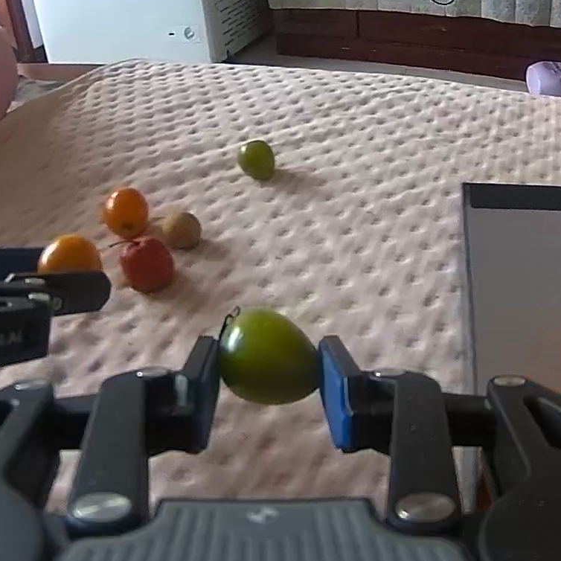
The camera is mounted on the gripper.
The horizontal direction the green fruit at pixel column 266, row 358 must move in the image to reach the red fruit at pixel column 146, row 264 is left.
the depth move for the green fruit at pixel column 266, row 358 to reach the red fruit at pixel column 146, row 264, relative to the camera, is farther
